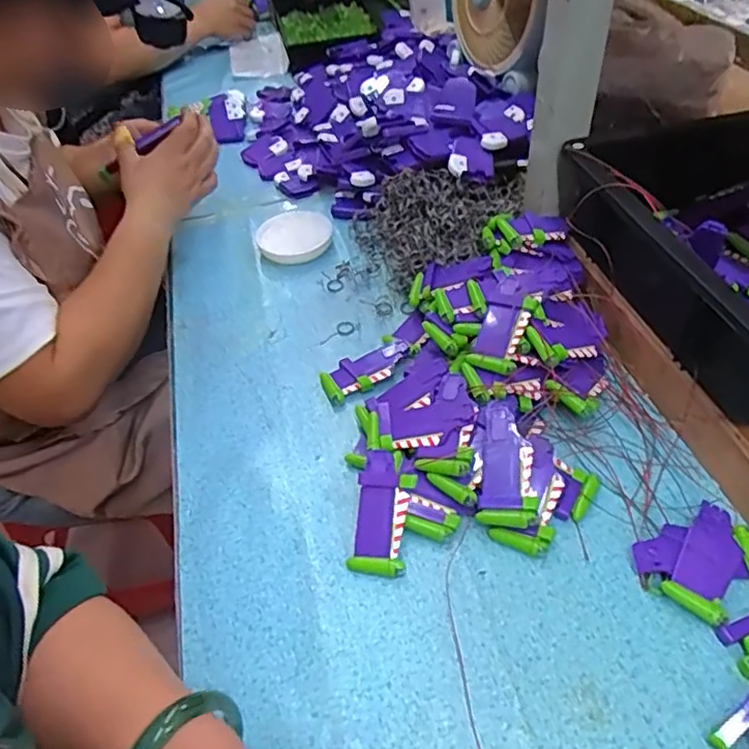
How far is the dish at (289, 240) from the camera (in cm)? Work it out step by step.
Opposite edges: (254, 237), (332, 237)
Real size ≈ 9.4 cm
Apparent size = 332 - 254 = 78 px
Focal length ≈ 610 px
Distance = focal length * real size / apparent size = 610 * 9.4 / 78 = 73.5 cm
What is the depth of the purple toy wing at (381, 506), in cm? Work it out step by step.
Opposite edges: (390, 451), (373, 575)
Real size ≈ 9.4 cm
Apparent size = sqrt((390 - 373)^2 + (575 - 451)^2) = 125 px
Distance = focal length * real size / apparent size = 610 * 9.4 / 125 = 45.9 cm
